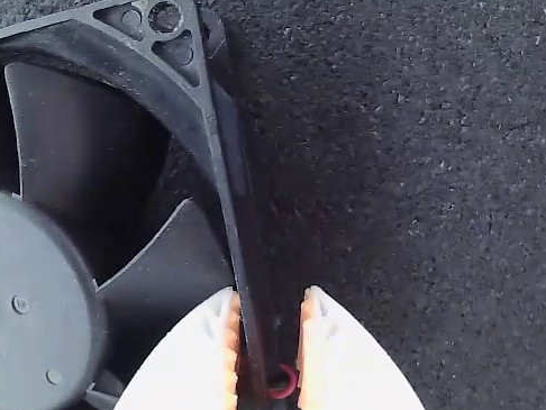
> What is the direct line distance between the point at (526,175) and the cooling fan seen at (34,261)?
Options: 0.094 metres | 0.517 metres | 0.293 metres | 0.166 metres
0.094 metres
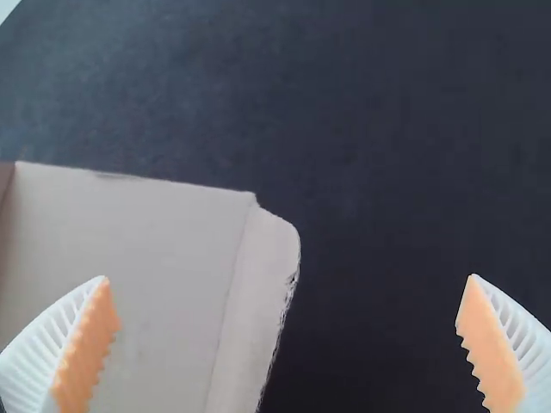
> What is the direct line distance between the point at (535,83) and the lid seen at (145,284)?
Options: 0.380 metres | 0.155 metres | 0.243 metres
0.380 metres
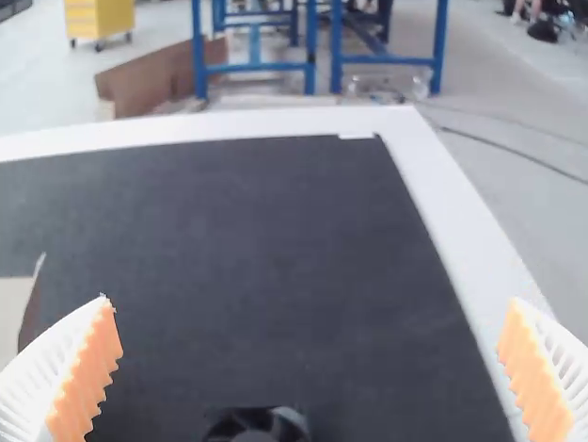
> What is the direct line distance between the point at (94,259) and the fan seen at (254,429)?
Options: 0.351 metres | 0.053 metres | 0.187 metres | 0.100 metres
0.351 metres
